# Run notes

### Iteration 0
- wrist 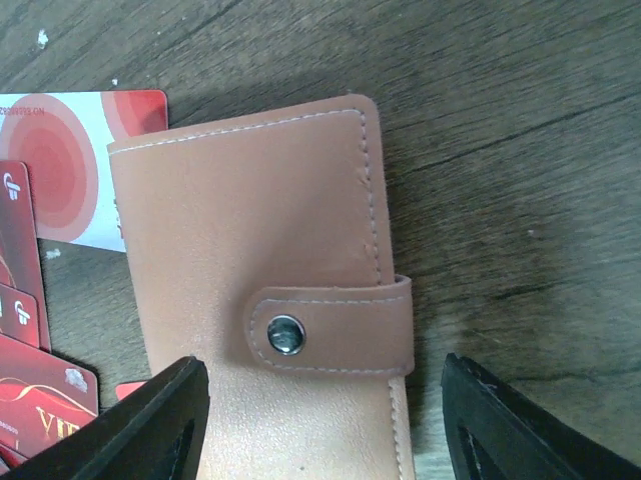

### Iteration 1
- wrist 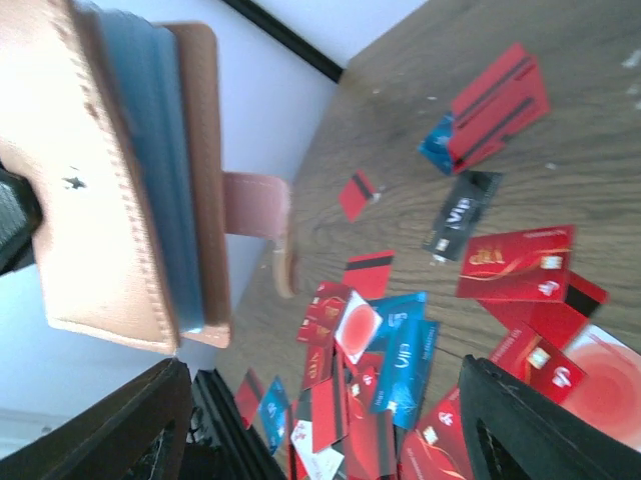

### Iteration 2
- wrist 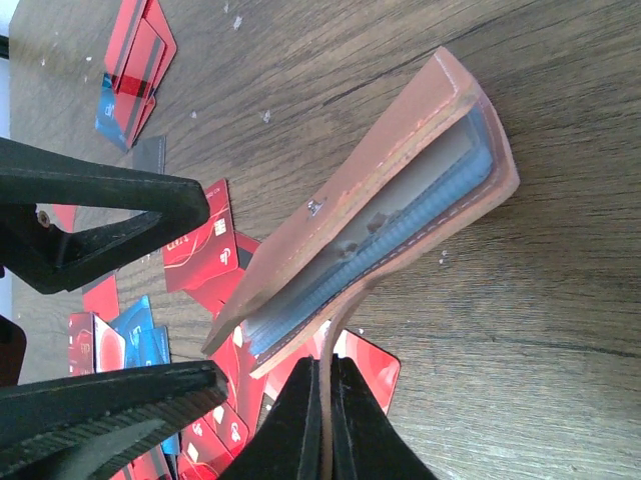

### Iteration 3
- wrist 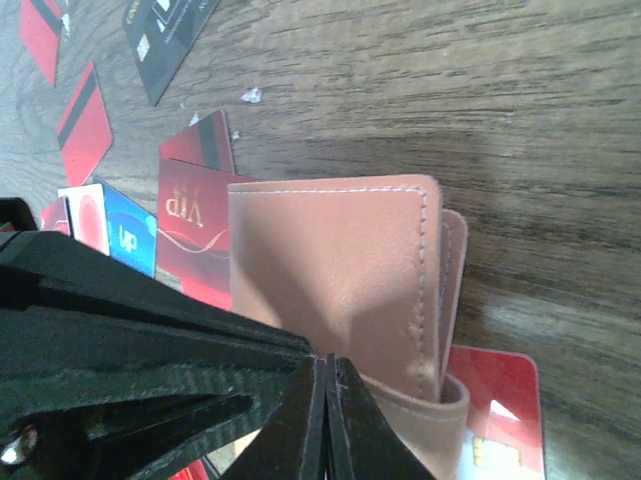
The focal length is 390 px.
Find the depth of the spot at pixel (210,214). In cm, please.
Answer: 16.6 cm
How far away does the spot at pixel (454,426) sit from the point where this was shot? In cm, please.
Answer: 8.5 cm
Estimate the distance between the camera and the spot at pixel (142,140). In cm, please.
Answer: 19.9 cm
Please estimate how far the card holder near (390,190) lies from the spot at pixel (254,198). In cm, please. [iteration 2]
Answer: 13.1 cm
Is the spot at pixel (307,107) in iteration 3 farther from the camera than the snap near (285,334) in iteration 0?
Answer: yes
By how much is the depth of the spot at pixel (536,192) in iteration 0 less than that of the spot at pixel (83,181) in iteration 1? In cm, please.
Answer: 2.0 cm
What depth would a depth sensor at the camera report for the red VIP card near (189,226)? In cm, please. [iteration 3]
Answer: 17.7 cm
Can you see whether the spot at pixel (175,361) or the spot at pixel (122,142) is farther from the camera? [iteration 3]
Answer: the spot at pixel (122,142)
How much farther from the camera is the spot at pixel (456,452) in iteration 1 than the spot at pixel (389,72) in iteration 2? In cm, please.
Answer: 10.0 cm
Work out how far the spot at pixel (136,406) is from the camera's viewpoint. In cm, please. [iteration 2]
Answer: 7.7 cm
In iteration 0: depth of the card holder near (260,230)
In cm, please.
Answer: 9.4 cm
